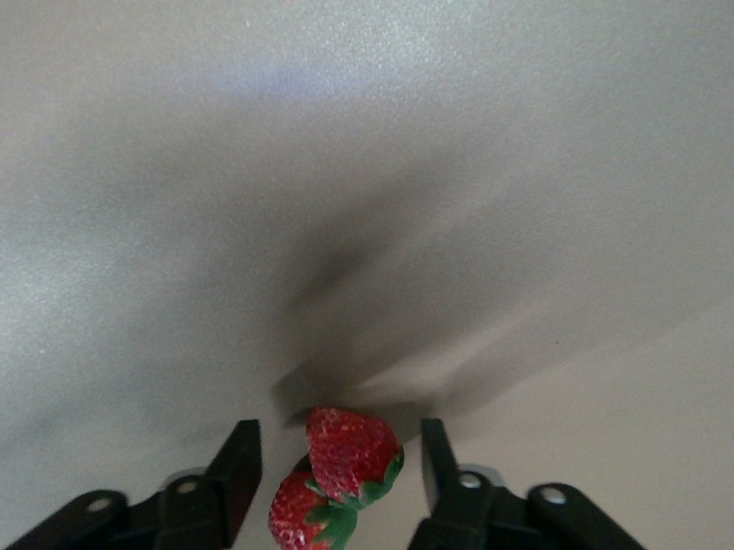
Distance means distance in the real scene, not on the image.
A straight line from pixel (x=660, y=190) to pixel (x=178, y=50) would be 0.153 m long.
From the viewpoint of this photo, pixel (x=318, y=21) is 0.121 m away.
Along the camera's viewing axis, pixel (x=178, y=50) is 0.121 m out.
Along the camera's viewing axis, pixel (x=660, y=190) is 0.144 m out.
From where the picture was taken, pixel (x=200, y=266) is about 0.143 m away.
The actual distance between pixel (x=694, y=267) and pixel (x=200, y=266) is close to 0.170 m.
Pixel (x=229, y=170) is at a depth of 0.133 m.
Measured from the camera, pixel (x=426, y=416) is 0.170 m away.
